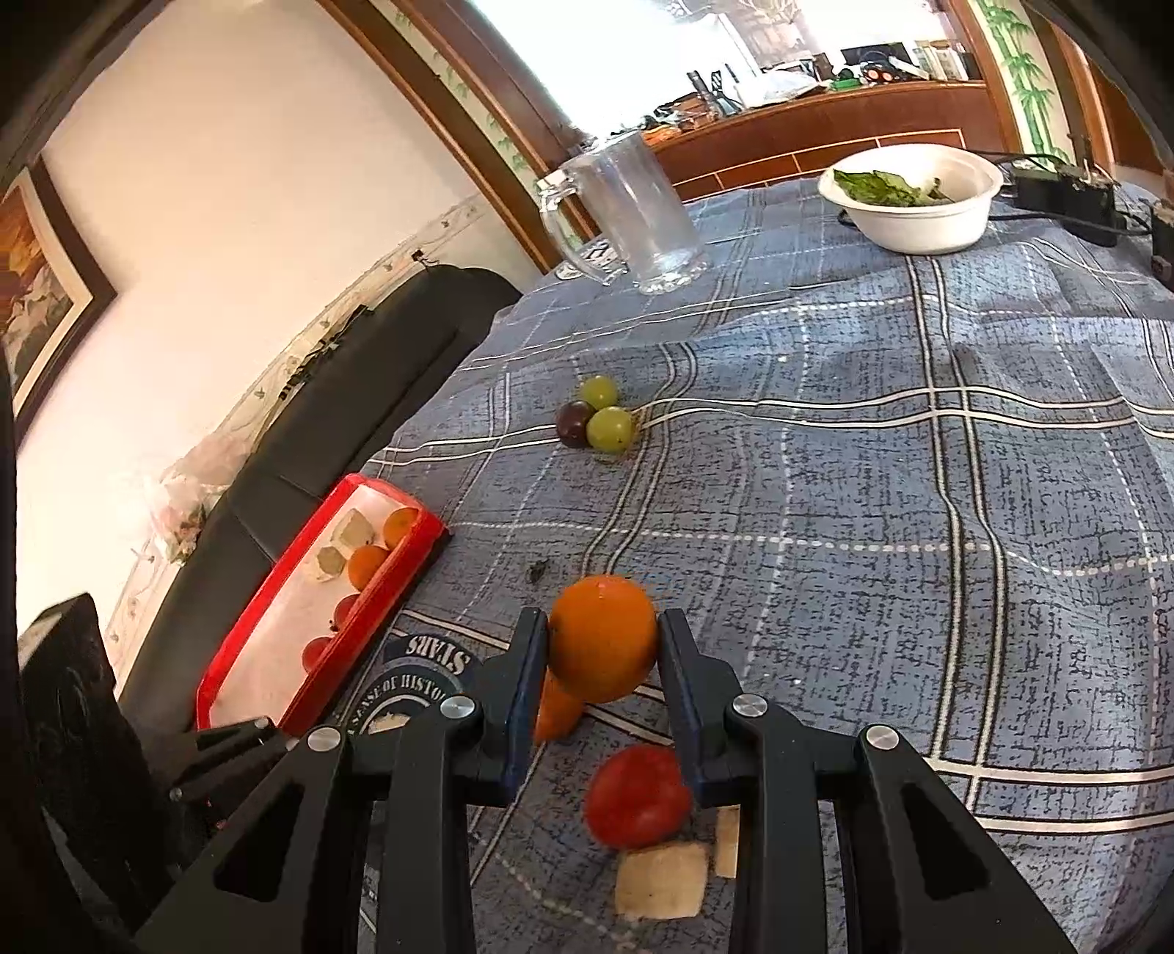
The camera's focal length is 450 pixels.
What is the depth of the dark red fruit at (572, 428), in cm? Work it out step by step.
True size: about 2.8 cm
Endpoints: (569, 446), (577, 400)
Size in pixels = sqrt((577 - 569)^2 + (446 - 400)^2) = 47 px
Distance from the camera = focal length * true size / size in pixels = 450 * 2.8 / 47 = 26.8 cm
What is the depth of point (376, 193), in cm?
114.6
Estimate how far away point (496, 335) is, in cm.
52.1
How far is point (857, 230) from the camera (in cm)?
28.5
